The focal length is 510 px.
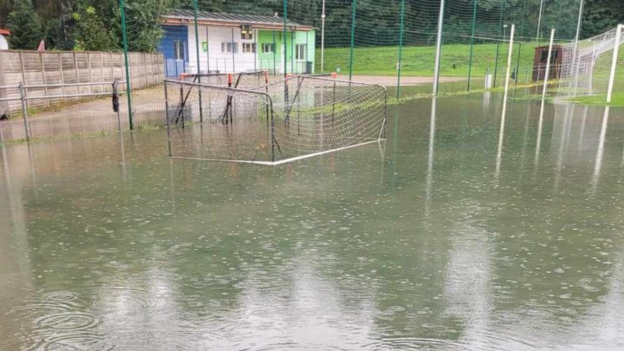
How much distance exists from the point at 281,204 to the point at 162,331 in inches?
95.9

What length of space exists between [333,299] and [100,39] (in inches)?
732

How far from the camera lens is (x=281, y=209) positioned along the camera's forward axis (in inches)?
196

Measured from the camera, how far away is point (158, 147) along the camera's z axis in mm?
8055

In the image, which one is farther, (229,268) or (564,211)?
(564,211)

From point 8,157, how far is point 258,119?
533 cm

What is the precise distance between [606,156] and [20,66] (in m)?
12.3

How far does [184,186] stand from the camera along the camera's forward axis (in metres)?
5.79

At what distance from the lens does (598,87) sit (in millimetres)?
18328

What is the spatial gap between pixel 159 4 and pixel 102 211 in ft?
59.5

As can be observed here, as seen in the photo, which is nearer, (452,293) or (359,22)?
(452,293)

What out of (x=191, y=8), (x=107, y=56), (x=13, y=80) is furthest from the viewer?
(x=191, y=8)

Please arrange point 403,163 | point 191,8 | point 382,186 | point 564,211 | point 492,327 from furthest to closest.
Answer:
point 191,8, point 403,163, point 382,186, point 564,211, point 492,327

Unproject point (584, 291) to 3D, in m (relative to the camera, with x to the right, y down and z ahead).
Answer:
(1.75, 0.74, 3.30)

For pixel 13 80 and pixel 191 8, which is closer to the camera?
pixel 13 80

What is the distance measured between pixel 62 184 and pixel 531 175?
5.56 meters

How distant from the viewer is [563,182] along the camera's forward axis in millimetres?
5930

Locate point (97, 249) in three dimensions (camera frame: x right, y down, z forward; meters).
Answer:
(-1.67, 0.57, 3.99)

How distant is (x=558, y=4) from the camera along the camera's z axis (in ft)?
79.1

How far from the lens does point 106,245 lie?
407cm

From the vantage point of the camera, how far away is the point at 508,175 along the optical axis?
6.33 metres

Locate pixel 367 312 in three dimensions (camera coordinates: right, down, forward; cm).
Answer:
(33, 81, 304)

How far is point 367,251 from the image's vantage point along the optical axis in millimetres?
3932
